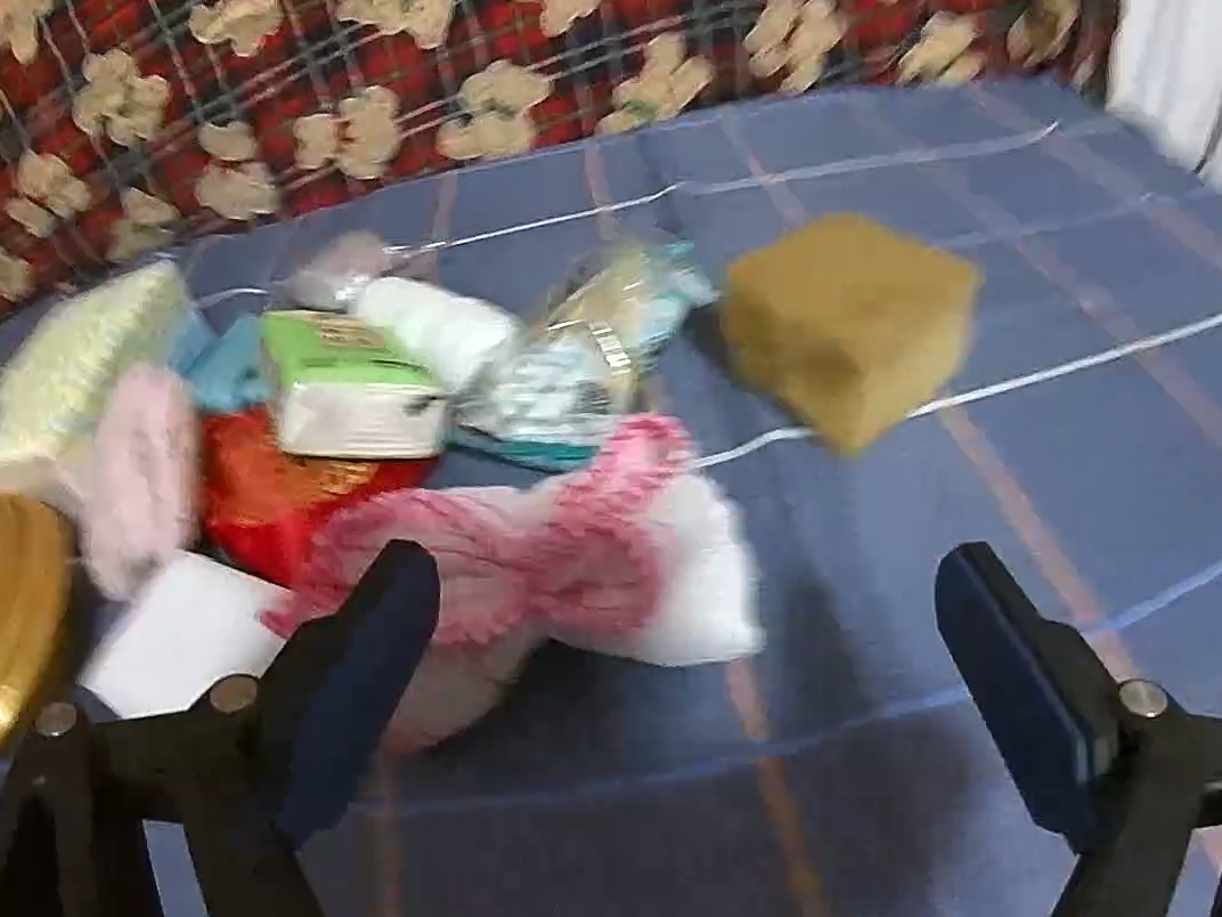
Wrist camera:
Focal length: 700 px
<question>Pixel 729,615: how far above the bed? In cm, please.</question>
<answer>Its height is 2.2 cm.</answer>
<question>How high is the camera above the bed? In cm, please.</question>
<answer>It's 15.6 cm up.</answer>
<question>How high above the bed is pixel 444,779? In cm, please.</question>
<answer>Its height is 0.0 cm.</answer>
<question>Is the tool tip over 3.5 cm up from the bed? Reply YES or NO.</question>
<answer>YES</answer>
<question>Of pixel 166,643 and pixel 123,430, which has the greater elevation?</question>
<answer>Pixel 123,430 is higher.</answer>
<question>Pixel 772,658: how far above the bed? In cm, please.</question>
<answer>It's 0.0 cm up.</answer>
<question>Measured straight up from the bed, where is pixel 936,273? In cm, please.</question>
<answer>Its height is 3.8 cm.</answer>
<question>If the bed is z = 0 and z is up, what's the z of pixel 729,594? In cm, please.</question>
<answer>Its height is 2.5 cm.</answer>
